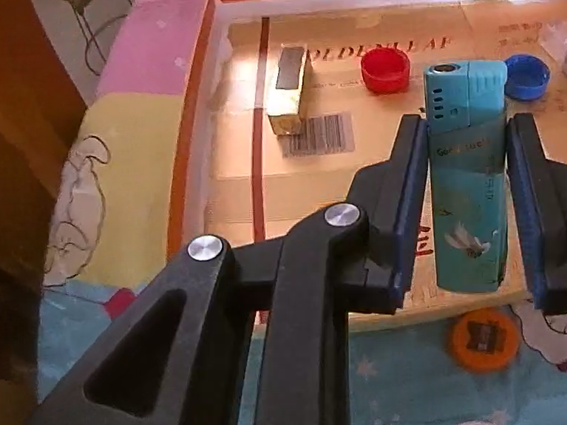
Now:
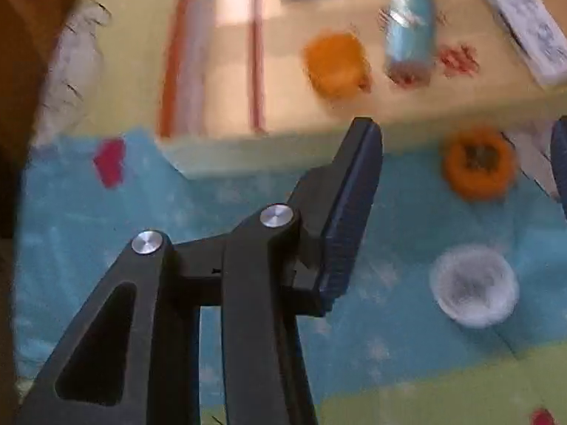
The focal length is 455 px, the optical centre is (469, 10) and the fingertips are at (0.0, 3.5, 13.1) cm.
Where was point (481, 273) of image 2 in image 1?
out of view
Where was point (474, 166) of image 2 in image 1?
[478, 347]
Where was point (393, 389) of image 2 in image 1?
out of view
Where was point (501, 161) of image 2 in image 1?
[505, 340]
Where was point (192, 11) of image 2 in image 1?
[193, 157]
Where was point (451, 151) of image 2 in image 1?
[457, 332]
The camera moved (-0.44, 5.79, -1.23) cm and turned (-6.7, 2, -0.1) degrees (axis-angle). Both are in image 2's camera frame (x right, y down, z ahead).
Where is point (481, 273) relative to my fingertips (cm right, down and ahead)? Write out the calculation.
Match in image 1: out of view, so can't triangulate
Depth ~ 15.0 cm
Right of the camera ~ 0.4 cm
Down from the camera ~ 9.9 cm
Offset = (right, down, depth) - fingertips = (0.4, 9.9, 15.0) - (0.0, 3.5, 13.1) = (0.4, 6.4, 1.9) cm
Is that point where the fingertips would close? no
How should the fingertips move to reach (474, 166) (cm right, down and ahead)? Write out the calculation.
Match in image 1: (478, 347)
Lens distortion: too large to triangulate
Depth ~ 18.2 cm
Right of the camera ~ 0.2 cm
Down from the camera ~ 6.5 cm
Offset = (right, down, depth) - fingertips = (0.2, 6.5, 18.2) - (0.0, 3.5, 13.1) = (0.2, 3.0, 5.1) cm
Is that point where the fingertips would close? no
